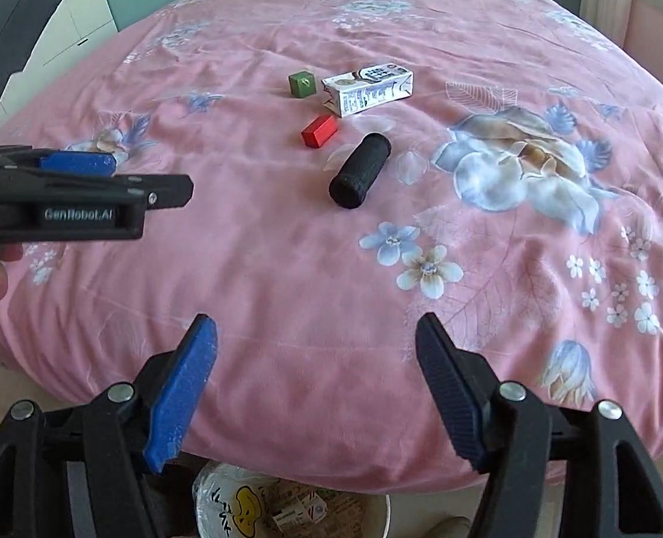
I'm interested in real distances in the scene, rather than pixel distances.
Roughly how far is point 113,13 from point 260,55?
2.437 meters

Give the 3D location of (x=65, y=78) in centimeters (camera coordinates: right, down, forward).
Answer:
(-88.4, -60.9, 83.2)

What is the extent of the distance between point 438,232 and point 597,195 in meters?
0.198

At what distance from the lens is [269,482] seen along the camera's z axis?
0.560 metres

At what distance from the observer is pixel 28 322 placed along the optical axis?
300mm

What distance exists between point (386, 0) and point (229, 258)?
0.950 meters

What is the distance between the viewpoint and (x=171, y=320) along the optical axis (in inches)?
10.73

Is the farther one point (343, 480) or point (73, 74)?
point (73, 74)

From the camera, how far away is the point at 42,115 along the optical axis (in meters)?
0.654

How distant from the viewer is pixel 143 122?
1.585 ft

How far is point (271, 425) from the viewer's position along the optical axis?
0.250m

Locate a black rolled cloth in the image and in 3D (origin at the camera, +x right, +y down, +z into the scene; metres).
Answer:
(358, 171), at (0.025, -0.085, 0.311)

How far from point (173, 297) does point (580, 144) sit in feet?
1.565

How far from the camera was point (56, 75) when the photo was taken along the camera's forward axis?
1.563 meters

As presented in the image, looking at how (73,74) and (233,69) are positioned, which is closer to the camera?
(233,69)

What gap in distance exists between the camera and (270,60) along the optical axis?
57.8 cm

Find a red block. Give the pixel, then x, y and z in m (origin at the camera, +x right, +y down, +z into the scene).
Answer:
(320, 130), at (-0.012, -0.157, 0.390)

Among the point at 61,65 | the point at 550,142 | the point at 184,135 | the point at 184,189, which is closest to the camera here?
the point at 184,189

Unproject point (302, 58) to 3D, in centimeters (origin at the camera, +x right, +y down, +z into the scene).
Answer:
(-5.0, -37.7, 57.2)

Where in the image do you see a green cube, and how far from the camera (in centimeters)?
[301,83], 46.2 centimeters

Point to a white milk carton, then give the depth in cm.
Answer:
[369, 86], 41.5 cm
